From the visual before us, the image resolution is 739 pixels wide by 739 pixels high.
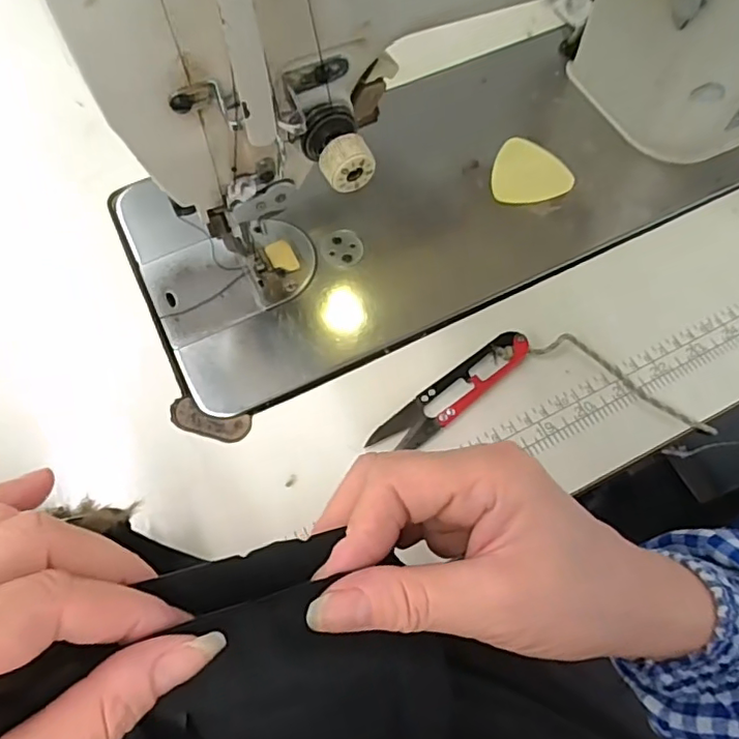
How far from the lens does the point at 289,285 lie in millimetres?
350

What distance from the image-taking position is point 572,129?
0.406 metres

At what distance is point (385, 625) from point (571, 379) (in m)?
0.189

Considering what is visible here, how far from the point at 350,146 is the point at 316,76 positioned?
0.028 metres

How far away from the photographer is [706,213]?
1.230ft

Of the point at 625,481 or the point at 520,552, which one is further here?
the point at 625,481

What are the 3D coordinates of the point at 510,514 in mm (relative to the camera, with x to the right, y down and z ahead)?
(47, 49, 196)

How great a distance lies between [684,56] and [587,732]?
429 mm

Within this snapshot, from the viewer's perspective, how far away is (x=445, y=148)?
39.9 cm

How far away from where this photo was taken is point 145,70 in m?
0.187

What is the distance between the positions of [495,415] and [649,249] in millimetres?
150

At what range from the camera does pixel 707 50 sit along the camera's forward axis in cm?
33.7

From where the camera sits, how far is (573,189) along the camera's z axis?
0.383 metres

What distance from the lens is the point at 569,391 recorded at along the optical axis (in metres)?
0.323

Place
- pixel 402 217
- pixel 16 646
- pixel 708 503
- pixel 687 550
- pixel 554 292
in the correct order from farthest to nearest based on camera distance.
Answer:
pixel 708 503 → pixel 402 217 → pixel 554 292 → pixel 687 550 → pixel 16 646

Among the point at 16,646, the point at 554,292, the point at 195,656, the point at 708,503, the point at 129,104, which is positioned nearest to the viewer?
the point at 16,646

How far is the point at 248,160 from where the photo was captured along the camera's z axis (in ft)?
0.823

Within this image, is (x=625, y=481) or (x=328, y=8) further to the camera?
(x=625, y=481)

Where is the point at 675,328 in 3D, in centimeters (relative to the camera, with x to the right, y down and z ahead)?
(17.9, -2.4, 34.2)

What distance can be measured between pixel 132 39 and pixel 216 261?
0.599ft

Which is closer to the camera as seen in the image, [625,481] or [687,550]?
[687,550]

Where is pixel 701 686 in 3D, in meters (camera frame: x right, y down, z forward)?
(0.128, 0.122, 0.225)

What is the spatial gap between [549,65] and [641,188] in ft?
0.407
